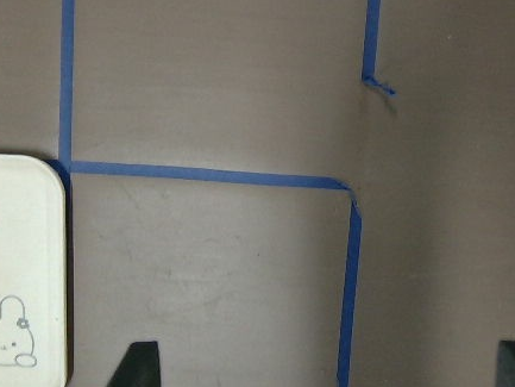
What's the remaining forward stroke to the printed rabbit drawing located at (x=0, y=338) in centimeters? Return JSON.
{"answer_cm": 29.3}
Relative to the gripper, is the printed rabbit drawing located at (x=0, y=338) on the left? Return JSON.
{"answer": true}
